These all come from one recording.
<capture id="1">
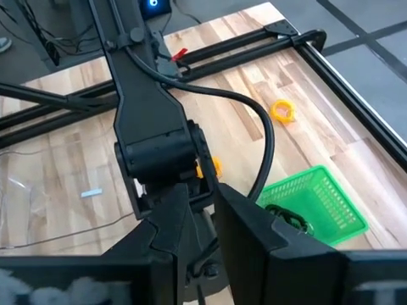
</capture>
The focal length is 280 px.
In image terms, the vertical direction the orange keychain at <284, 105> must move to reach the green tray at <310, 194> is down.
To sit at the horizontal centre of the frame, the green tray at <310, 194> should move left.
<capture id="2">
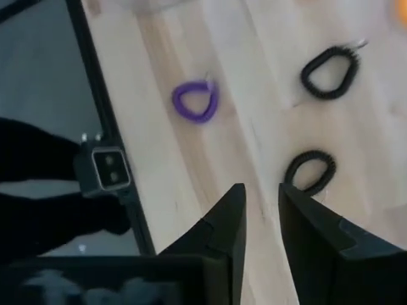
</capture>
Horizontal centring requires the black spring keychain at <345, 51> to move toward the left.
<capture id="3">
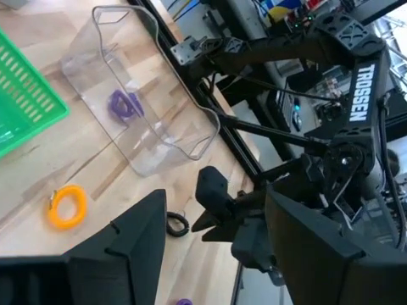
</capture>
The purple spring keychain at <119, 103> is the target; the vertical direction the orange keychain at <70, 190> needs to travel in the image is up.
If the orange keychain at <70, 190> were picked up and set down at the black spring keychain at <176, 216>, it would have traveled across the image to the right.
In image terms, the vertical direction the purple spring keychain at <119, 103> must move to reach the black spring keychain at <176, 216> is down.
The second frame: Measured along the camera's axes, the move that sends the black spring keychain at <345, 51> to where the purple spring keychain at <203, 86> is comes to 13.7 centimeters to the left, 2.5 centimeters down and 3.3 centimeters forward.
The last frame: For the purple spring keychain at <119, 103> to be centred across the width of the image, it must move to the right.
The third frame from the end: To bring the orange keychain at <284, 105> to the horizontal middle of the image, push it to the left.
